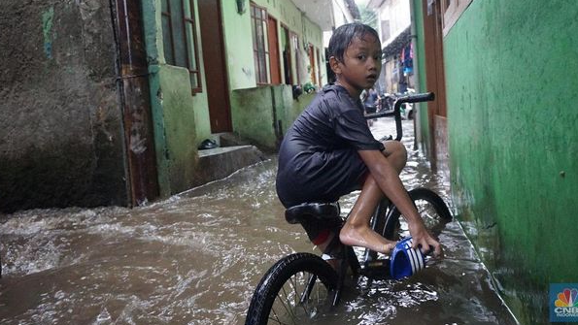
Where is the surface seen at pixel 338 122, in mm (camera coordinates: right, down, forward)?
(218, -175, 2083)

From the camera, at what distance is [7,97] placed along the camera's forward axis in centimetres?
535

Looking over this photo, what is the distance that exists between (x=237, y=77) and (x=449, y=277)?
742cm

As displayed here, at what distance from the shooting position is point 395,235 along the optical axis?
3.11m

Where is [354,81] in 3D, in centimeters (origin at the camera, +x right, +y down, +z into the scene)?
(30, -38, 218)

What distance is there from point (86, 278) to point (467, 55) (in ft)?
8.63

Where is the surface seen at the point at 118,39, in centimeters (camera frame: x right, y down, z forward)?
(-182, -132, 507)

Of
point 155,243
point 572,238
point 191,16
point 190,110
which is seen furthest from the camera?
point 191,16

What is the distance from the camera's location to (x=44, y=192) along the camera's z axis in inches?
209

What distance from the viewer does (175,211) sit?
471cm

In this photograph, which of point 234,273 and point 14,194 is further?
point 14,194

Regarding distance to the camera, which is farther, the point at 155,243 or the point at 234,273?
the point at 155,243

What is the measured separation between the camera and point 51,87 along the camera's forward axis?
5.27 m

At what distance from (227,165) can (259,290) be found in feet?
16.8

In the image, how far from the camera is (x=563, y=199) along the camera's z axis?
1.37 metres

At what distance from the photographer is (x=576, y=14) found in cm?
119

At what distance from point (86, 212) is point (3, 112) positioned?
1.59 metres

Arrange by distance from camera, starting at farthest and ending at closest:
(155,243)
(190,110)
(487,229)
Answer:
(190,110) → (155,243) → (487,229)

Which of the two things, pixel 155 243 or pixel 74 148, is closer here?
pixel 155 243

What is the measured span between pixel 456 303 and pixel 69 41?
4.80 meters

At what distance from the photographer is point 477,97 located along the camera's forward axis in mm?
2457

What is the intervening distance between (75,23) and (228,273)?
373 cm

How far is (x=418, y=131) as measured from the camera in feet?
26.3
